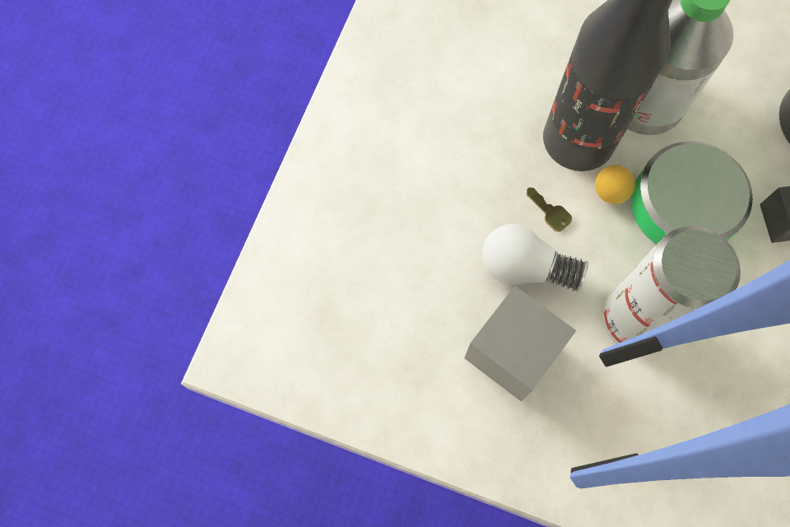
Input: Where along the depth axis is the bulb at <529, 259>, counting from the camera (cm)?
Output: approximately 57.9cm
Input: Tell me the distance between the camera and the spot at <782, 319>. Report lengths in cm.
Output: approximately 33.3cm
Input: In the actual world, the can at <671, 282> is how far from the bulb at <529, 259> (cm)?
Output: approximately 12.4cm
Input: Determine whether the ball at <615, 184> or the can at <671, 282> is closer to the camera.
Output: the can
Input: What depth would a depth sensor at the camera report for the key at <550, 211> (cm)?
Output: approximately 63.1cm
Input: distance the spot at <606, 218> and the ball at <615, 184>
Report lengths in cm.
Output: approximately 3.3cm
